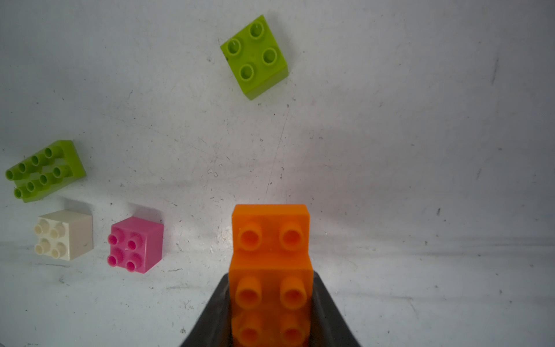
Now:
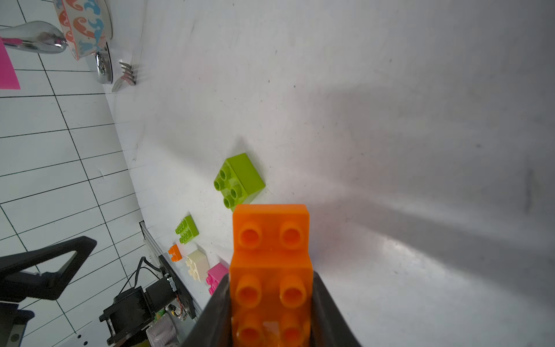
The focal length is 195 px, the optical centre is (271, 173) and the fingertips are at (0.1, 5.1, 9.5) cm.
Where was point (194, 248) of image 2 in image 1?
[55, 208]
